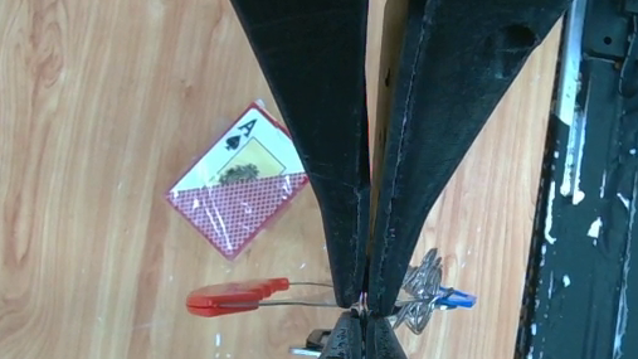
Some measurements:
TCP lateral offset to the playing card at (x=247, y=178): 0.08 meters to the left.
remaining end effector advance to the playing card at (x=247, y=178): 0.19 meters.
